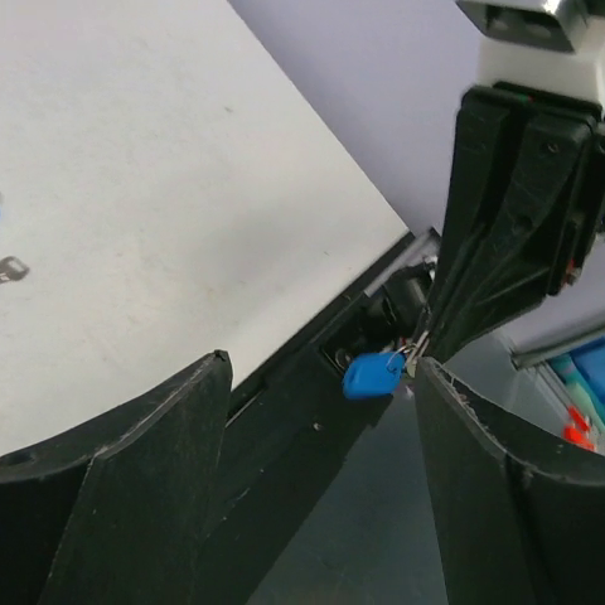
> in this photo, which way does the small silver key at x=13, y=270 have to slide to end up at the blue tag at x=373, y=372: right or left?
right
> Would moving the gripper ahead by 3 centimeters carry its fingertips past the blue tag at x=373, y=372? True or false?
false
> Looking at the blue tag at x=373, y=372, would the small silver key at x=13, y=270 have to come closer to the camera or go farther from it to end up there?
closer
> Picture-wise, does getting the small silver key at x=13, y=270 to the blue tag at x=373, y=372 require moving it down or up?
down
